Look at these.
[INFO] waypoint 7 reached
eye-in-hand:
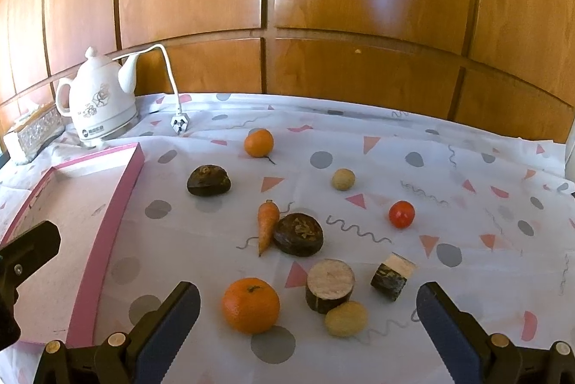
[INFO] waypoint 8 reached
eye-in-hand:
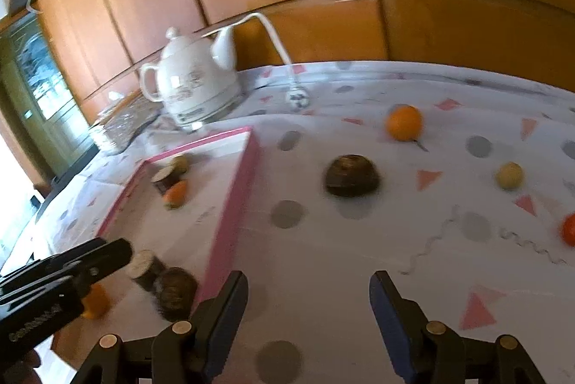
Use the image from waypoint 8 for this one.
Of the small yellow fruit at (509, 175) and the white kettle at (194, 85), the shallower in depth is the small yellow fruit.
